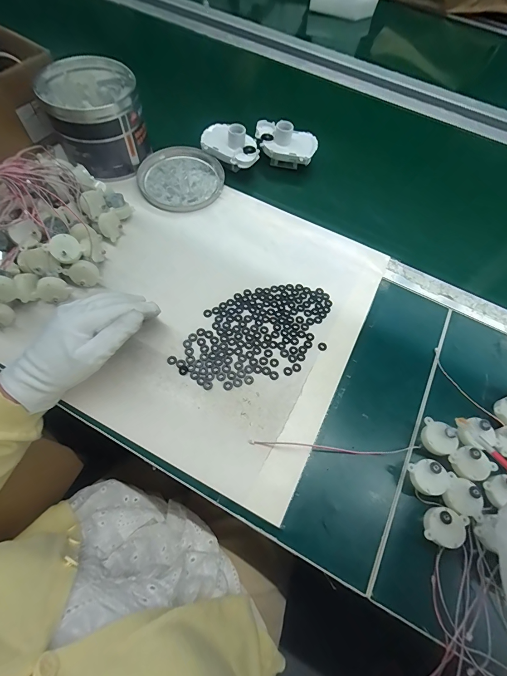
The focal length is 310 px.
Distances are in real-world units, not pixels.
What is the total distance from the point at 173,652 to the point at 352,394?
0.271 meters

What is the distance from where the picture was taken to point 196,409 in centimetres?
33.9

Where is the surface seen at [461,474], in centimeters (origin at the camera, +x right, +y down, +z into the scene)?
(20.5, 13.4, 30.9)

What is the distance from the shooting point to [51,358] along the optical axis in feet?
0.976

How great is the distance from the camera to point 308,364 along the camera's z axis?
0.375 metres

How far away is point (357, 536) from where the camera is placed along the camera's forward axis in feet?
0.989

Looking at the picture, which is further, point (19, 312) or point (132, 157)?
point (132, 157)

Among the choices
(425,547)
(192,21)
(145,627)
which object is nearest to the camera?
(145,627)

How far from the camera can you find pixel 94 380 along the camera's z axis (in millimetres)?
349

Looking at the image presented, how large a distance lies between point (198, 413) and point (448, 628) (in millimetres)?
290

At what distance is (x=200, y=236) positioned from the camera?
0.443m

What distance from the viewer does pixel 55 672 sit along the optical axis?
0.176 metres

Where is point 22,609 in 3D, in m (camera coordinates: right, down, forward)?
(-0.146, 0.172, 0.198)

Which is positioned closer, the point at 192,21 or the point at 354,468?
the point at 354,468

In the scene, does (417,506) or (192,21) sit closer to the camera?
(417,506)

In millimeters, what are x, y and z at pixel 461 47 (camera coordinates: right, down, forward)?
(608, -850, 918)

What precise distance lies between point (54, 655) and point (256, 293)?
14.00 inches

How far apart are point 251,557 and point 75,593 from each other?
0.239m

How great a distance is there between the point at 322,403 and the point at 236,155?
1.263 ft

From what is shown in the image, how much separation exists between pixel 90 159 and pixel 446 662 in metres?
0.691

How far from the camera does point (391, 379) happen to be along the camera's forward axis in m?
0.375

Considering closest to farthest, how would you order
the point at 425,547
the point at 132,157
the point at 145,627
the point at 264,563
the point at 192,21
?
the point at 145,627 → the point at 425,547 → the point at 264,563 → the point at 132,157 → the point at 192,21

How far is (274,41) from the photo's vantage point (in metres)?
0.714
